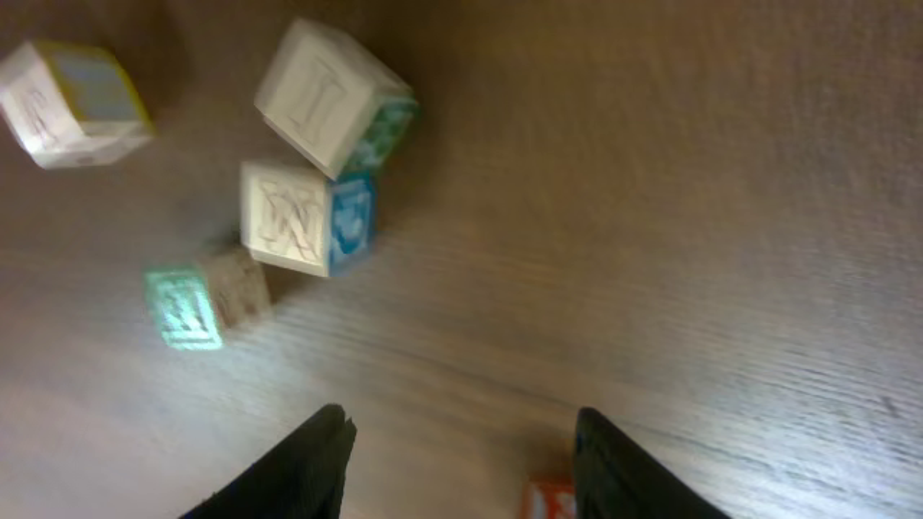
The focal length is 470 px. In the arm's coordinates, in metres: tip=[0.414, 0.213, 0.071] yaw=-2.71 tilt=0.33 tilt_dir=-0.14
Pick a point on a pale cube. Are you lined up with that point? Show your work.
Pale cube: at (72, 108)
Going straight down, the gripper lands at: (518, 304)
Gap right in the image ≈ -0.157 m
Gap up in the image ≈ 0.068 m
Image right, in the arm's axes = (cos(yaw), sin(yaw)) = (cos(-2.71), sin(-2.71)) = (-0.908, -0.418)
Image up, in the arm's axes = (-sin(yaw), cos(yaw)) = (0.418, -0.908)
Move = gap right · image right + gap up · image up = -0.157 · (-0.908, -0.418) + 0.068 · (0.418, -0.908) = (0.171, 0.004) m
Goal = tip + move = (0.414, 0.213) + (0.171, 0.004) = (0.585, 0.217) m
Distance to move = √(0.171² + 0.004²) = 0.171 m
Lined up (within 0.02 m)? 0.171 ≥ 0.02, so no
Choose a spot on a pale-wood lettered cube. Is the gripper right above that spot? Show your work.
Pale-wood lettered cube: at (335, 101)
Going straight down, the gripper lands at: (518, 304)
Gap right in the image ≈ -0.050 m
Gap up in the image ≈ 0.067 m
Image right, in the arm's axes = (cos(yaw), sin(yaw)) = (cos(-2.71), sin(-2.71)) = (-0.908, -0.418)
Image up, in the arm's axes = (-sin(yaw), cos(yaw)) = (0.418, -0.908)
Move = gap right · image right + gap up · image up = -0.050 · (-0.908, -0.418) + 0.067 · (0.418, -0.908) = (0.073, -0.040) m
Goal = tip + move = (0.414, 0.213) + (0.073, -0.040) = (0.487, 0.173) m
Distance to move = √(0.073² + (-0.040)²) = 0.083 m
Lined up (within 0.02 m)? 0.083 ≥ 0.02, so no
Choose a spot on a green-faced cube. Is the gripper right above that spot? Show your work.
Green-faced cube: at (206, 294)
Going straight down, the gripper lands at: (518, 304)
Gap right in the image ≈ -0.109 m
Gap up in the image ≈ 0.002 m
Image right, in the arm's axes = (cos(yaw), sin(yaw)) = (cos(-2.71), sin(-2.71)) = (-0.908, -0.418)
Image up, in the arm's axes = (-sin(yaw), cos(yaw)) = (0.418, -0.908)
Move = gap right · image right + gap up · image up = -0.109 · (-0.908, -0.418) + 0.002 · (0.418, -0.908) = (0.100, 0.044) m
Goal = tip + move = (0.414, 0.213) + (0.100, 0.044) = (0.514, 0.257) m
Distance to move = √(0.100² + 0.044²) = 0.109 m
Lined up (within 0.02 m)? 0.109 ≥ 0.02, so no
